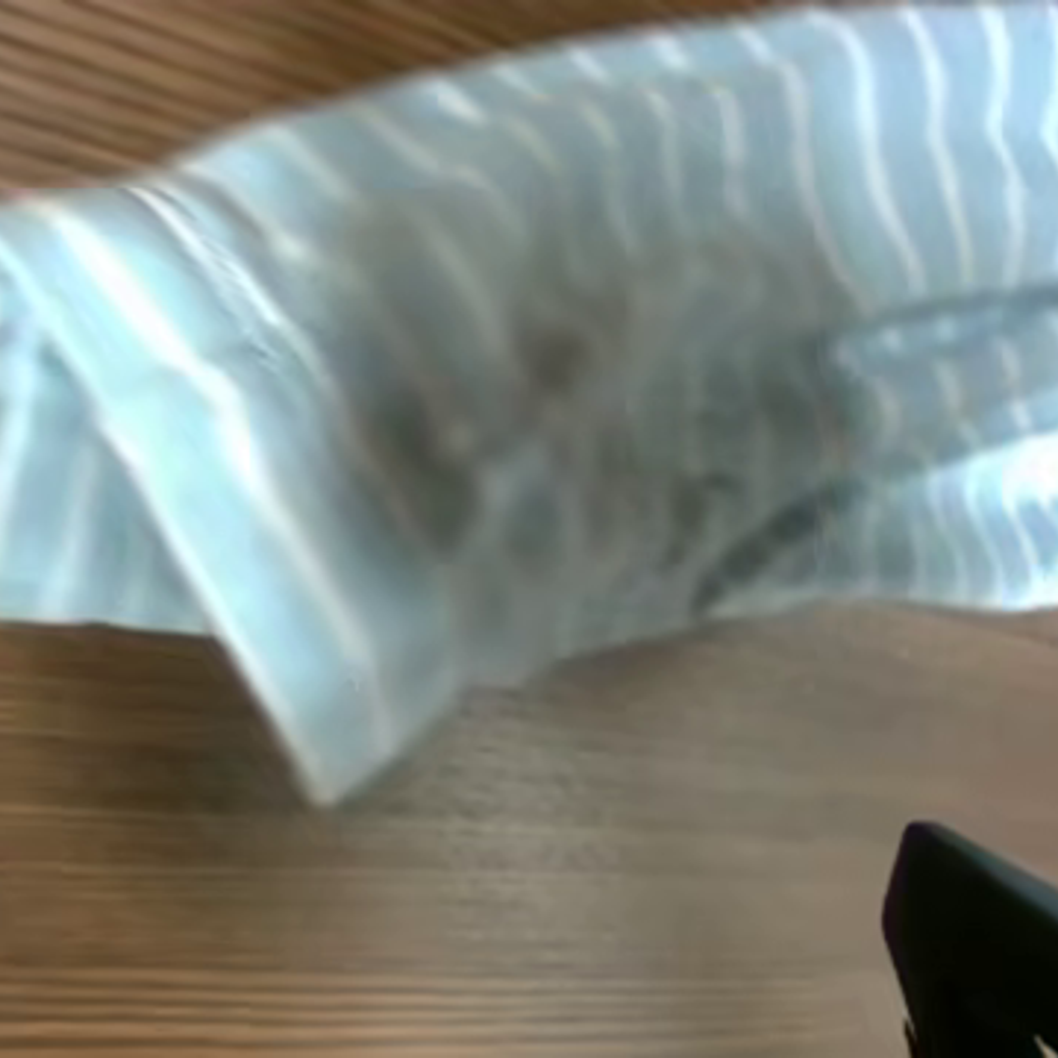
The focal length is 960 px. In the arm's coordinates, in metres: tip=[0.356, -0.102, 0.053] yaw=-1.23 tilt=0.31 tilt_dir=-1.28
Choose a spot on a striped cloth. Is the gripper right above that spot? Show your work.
Striped cloth: pixel (630, 336)
Going straight down, the gripper lands at: (320, 594)
Offset right in the image ≈ 0.048 m
Offset up in the image ≈ 0.035 m
Image right, in the arm's axes = (cos(yaw), sin(yaw)) = (cos(-1.23), sin(-1.23)) = (0.334, -0.942)
Image up, in the arm's axes = (-sin(yaw), cos(yaw)) = (0.942, 0.334)
Move = offset right × image right + offset up × image up = 0.048 × (0.334, -0.942) + 0.035 × (0.942, 0.334) = (0.049, -0.034) m
Goal = tip + move = (0.356, -0.102) + (0.049, -0.034) = (0.405, -0.136) m
Distance to move = √(0.049² + (-0.034)²) = 0.060 m
Lined up (within 0.02 m)? 0.060 ≥ 0.02, so no
